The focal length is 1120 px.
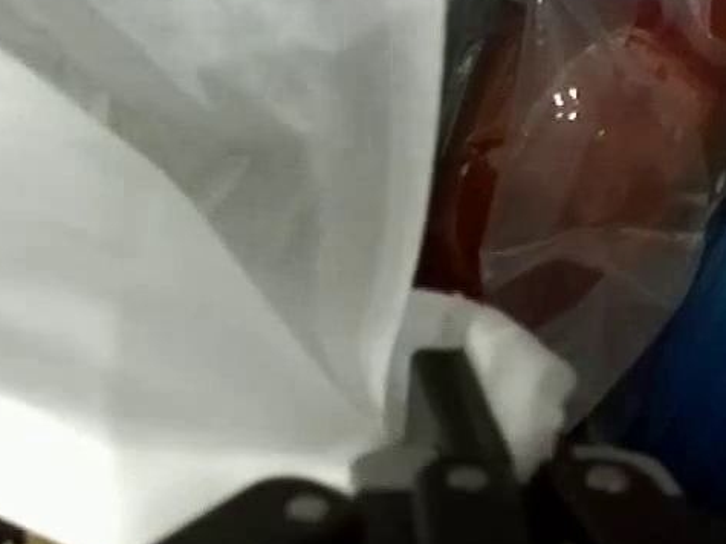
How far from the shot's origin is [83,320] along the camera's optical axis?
0.570ft

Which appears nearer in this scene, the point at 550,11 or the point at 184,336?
the point at 184,336

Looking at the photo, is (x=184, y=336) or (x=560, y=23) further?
(x=560, y=23)

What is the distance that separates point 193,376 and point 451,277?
0.594 ft

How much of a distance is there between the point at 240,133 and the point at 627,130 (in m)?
0.155

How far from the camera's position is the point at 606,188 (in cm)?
31.6

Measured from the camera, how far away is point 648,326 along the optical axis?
29.0 cm

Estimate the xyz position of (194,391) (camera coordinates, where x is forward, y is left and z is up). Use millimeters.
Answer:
(170, 26, -18)

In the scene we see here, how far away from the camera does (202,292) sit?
0.580ft

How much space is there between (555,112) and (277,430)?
0.176m

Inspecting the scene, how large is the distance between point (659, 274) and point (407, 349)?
150 millimetres

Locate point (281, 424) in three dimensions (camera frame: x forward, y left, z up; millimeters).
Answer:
(168, 12, -23)

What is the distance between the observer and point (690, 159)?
1.015ft

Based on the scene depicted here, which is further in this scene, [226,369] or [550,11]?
[550,11]

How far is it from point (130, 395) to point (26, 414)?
16 mm

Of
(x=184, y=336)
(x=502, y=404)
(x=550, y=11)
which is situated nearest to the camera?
(x=502, y=404)

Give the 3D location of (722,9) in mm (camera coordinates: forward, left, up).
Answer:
(308, -94, 69)

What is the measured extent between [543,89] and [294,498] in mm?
219

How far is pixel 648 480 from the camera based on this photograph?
0.130 m

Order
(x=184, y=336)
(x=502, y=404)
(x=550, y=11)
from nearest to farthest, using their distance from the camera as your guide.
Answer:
(x=502, y=404), (x=184, y=336), (x=550, y=11)

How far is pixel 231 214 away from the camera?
0.186 meters

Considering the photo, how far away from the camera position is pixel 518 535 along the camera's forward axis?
0.376 feet

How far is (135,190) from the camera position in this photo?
181 millimetres
